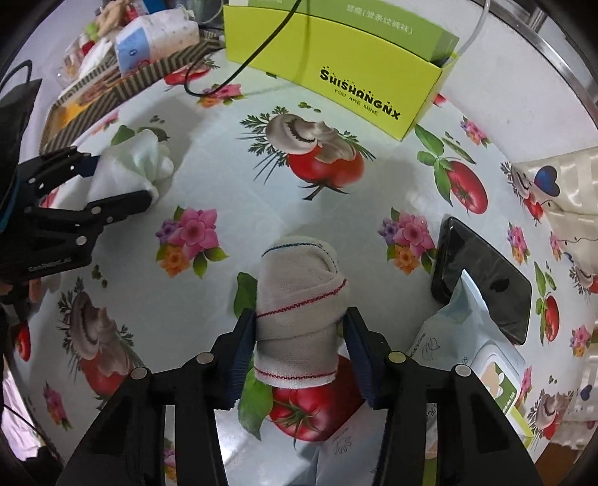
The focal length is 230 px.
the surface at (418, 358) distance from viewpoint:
10.8 cm.
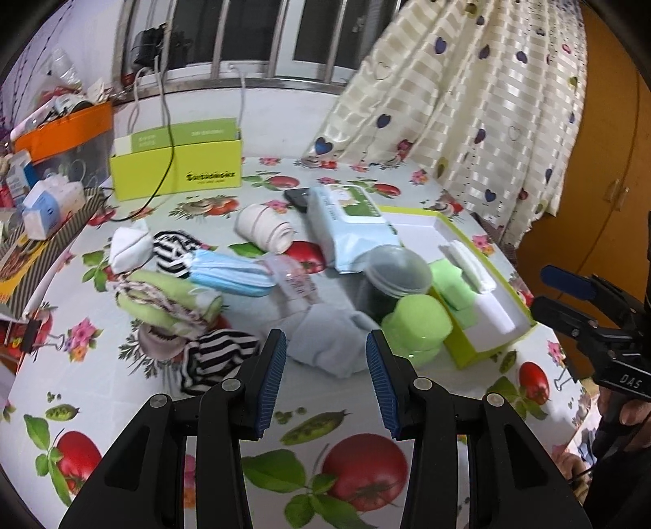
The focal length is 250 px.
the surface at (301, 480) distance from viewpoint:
13.4 cm.
